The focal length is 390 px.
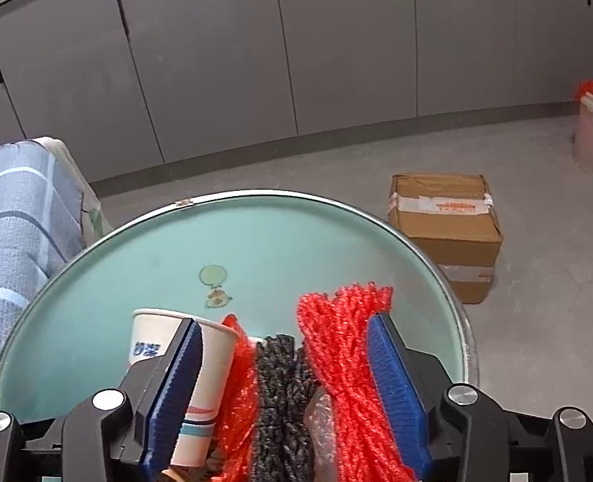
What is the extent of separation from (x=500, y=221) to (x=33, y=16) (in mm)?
1381

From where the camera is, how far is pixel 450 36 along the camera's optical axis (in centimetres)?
104.4

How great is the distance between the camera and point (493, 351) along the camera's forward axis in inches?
25.92

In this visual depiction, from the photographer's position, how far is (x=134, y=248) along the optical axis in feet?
0.733

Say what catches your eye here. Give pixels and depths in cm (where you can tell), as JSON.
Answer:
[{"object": "red net", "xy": [359, 393]}, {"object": "basin", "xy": [82, 291], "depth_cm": 20.1}]

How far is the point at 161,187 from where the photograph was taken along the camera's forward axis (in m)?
1.202

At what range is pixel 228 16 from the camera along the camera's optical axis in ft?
3.006

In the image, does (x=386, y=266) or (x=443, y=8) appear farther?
(x=443, y=8)

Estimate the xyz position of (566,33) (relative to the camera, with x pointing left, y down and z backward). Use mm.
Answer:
(-1027, -760, -1064)

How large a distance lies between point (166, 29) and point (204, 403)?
3.304 ft

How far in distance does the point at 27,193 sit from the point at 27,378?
0.704 feet

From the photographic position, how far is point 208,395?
0.199 meters

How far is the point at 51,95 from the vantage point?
935 millimetres

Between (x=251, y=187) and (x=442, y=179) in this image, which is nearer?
(x=442, y=179)

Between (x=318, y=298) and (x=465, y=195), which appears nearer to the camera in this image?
(x=318, y=298)

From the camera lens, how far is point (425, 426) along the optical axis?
0.235 feet

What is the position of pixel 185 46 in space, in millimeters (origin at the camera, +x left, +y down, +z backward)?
(298, -528, -946)

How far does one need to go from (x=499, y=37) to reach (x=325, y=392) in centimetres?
132.7
